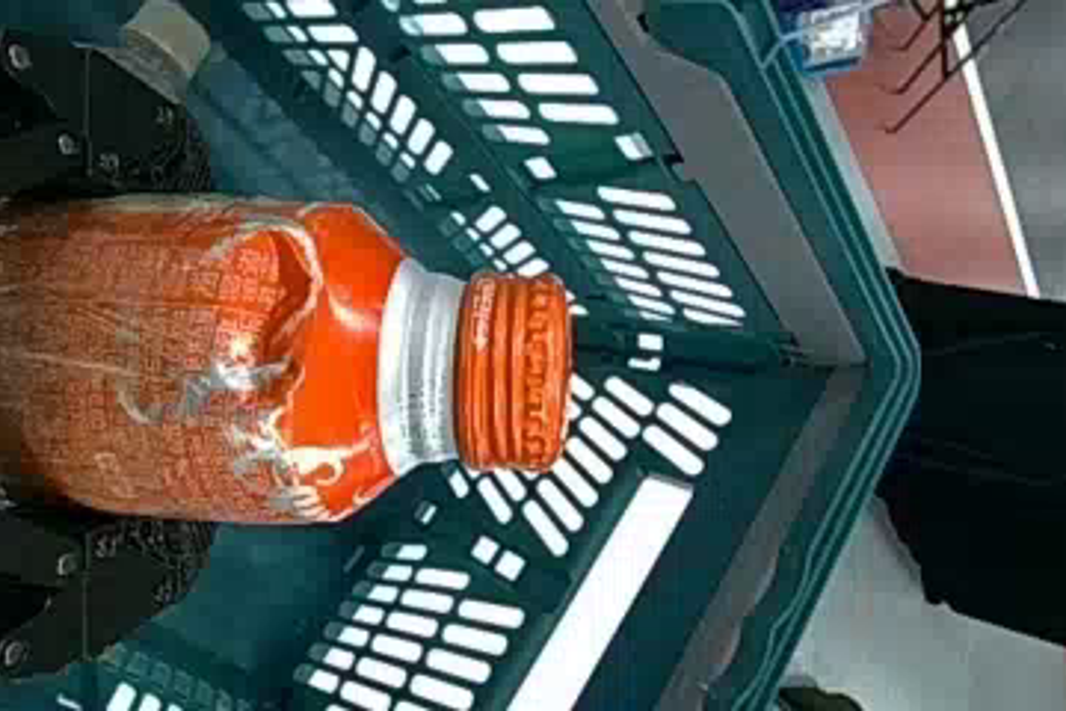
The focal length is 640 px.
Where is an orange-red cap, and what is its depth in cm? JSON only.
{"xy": [513, 374], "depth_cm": 12.4}
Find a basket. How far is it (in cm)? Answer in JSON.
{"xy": [578, 140], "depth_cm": 25.1}
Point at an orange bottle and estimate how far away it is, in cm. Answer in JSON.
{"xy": [202, 362], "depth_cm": 11.8}
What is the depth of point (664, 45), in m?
0.191
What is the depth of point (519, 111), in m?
0.257
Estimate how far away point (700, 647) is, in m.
0.223
